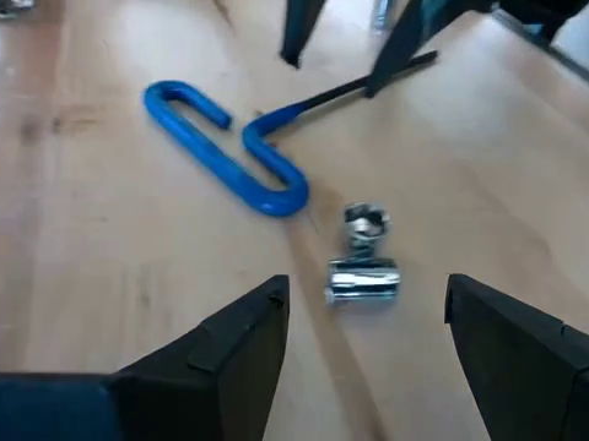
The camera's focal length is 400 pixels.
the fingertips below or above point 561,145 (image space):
below
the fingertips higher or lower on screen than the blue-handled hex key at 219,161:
lower
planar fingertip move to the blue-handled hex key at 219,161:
left by 0.059 meters; up by 0.024 meters
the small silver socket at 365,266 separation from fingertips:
0.018 meters
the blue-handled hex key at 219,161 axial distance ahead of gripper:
0.064 meters
